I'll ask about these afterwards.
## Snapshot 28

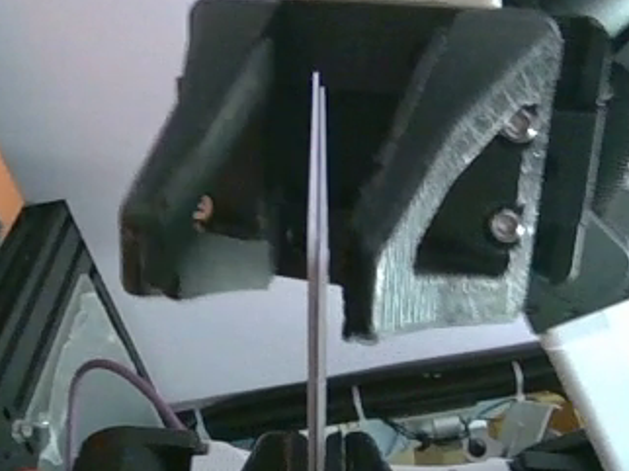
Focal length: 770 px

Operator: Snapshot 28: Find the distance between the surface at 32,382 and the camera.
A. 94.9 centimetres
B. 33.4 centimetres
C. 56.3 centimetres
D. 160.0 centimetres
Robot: C. 56.3 centimetres
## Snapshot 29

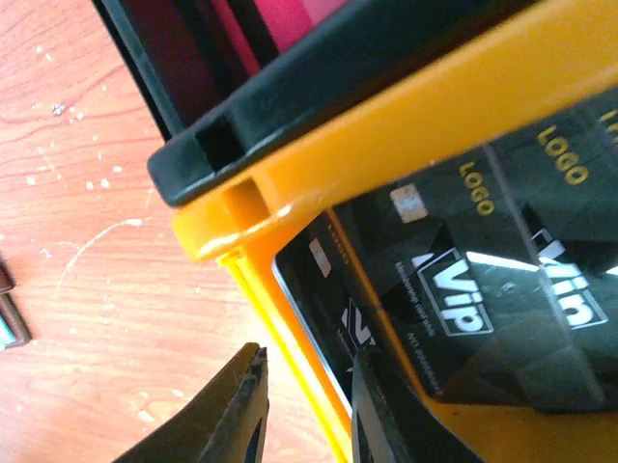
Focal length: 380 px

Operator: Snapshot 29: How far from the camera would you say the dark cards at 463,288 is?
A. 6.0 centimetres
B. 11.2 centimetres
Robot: B. 11.2 centimetres
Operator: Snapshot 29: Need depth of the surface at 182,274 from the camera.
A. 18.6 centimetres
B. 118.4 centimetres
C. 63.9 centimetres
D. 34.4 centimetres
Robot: A. 18.6 centimetres
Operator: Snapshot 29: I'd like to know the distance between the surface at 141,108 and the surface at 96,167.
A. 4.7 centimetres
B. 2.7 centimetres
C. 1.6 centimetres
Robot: A. 4.7 centimetres
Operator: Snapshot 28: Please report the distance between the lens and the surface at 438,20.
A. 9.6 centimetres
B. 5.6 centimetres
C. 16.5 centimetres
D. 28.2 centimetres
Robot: C. 16.5 centimetres
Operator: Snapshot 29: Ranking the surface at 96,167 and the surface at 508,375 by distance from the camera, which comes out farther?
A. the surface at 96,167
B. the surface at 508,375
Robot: A. the surface at 96,167
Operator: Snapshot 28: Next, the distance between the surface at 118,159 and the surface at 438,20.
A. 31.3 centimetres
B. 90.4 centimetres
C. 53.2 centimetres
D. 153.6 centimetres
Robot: C. 53.2 centimetres
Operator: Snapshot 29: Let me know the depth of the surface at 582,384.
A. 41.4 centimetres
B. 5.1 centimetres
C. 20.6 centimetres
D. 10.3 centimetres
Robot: D. 10.3 centimetres
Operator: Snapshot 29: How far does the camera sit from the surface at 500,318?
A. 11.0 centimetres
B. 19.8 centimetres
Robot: A. 11.0 centimetres
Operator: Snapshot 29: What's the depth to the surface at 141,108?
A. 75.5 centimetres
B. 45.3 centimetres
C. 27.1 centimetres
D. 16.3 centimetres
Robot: D. 16.3 centimetres
